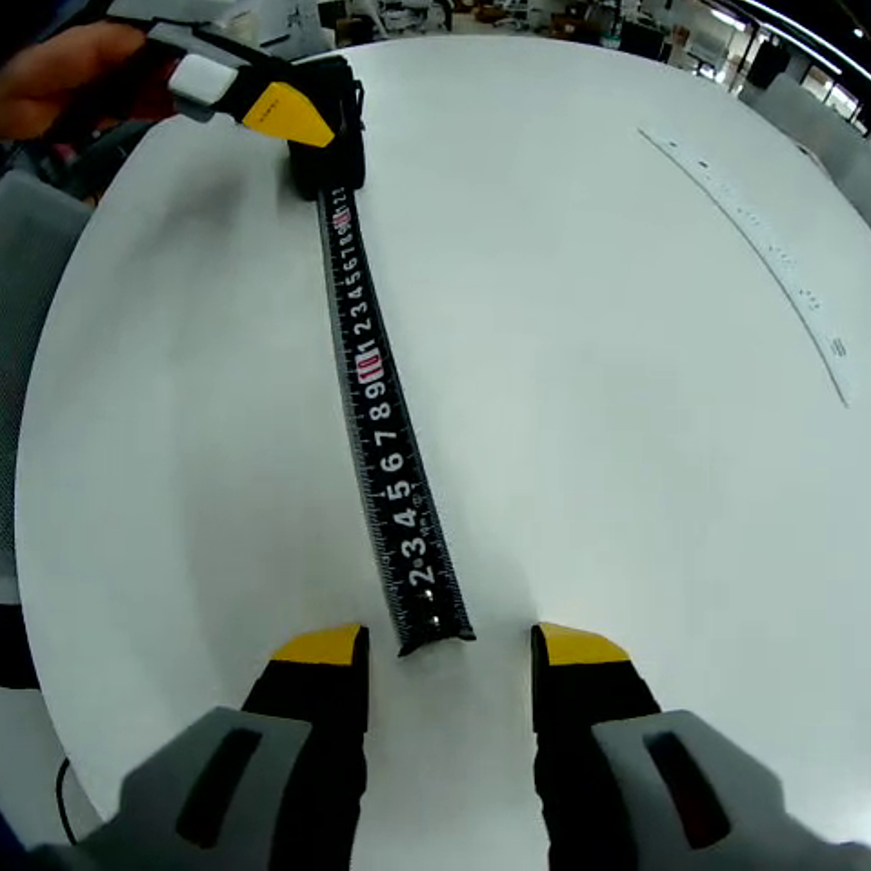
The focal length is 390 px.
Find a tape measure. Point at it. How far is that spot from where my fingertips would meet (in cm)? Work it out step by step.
Where the fingertips would meet: at (465, 623), depth: about 12.5 cm
Tape measure: at (413, 557), depth: about 12.6 cm
Ahead = object depth - fingertip depth = 12.6 - 12.5 = 0.1 cm
Right of the fingertips: about -1.8 cm
Down from the fingertips: about -2.4 cm
Distance = sqrt(ahead^2 + right^2 + down^2) = sqrt(0.1^2 + (-1.8)^2 + (-2.4)^2) = 3.0 cm
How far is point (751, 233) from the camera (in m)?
0.237
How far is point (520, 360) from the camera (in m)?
0.166
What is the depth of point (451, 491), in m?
0.145
